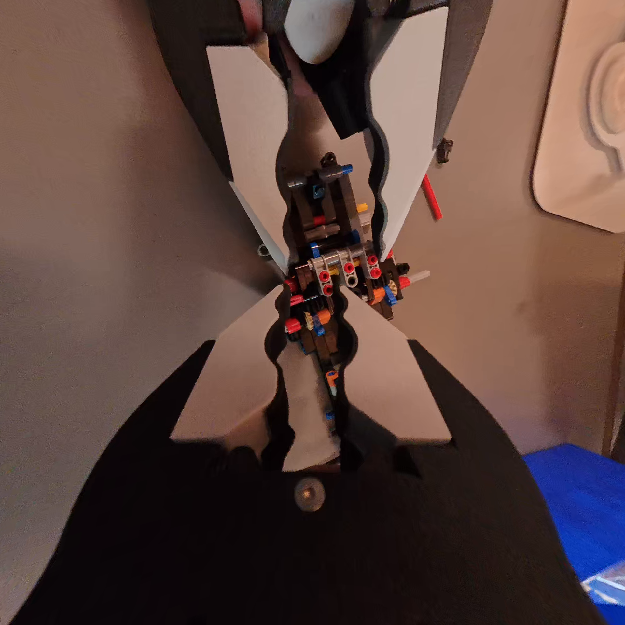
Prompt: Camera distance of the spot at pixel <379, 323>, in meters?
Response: Approx. 0.102 meters.

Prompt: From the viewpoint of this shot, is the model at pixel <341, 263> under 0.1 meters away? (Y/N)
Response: N.

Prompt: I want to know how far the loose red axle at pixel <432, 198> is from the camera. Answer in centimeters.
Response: Approx. 20.0 centimeters.

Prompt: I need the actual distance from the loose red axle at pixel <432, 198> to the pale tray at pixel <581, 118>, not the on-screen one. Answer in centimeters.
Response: Approx. 18.4 centimeters.

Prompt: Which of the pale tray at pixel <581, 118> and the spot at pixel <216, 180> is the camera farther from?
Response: The pale tray at pixel <581, 118>.

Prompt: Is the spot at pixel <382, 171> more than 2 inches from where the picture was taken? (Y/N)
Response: Y.

